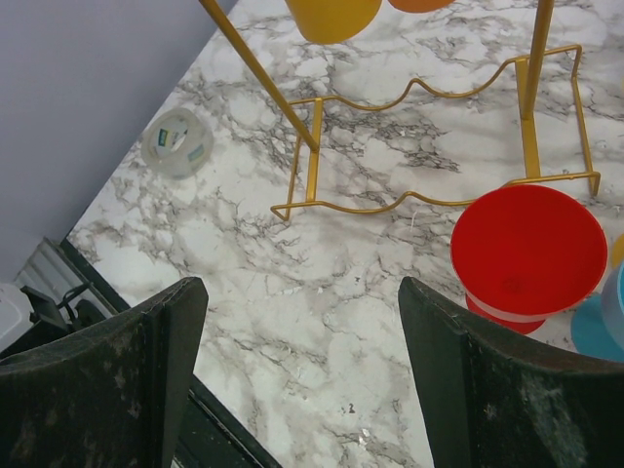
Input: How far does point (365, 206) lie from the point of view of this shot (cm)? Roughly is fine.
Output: 47
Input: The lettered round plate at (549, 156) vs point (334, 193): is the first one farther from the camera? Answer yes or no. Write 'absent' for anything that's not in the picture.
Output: absent
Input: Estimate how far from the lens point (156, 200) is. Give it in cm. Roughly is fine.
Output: 62
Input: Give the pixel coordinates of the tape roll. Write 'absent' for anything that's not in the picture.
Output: (176, 143)
